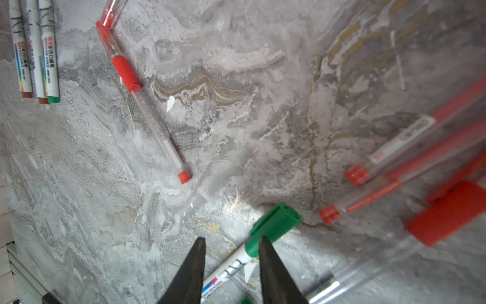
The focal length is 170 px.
How far does the green cap at (282, 217) sit from the gripper fingertips? Reply in plain English. -> The gap from the gripper tips to the green cap at (282, 217) is around 1.3 inches.
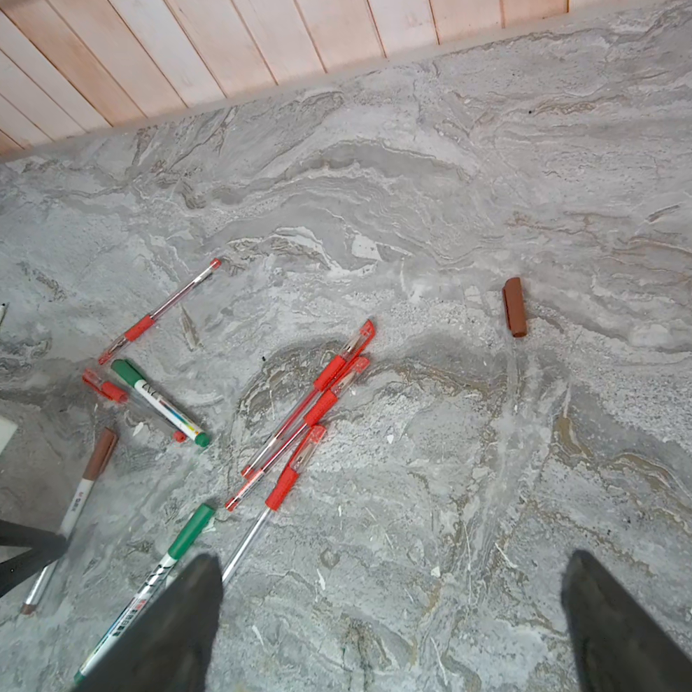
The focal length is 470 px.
How far does the brown cap at (513, 290) sit from the gripper fingertips? Reply in plain English. -> The gap from the gripper tips to the brown cap at (513, 290) is around 10.9 inches.
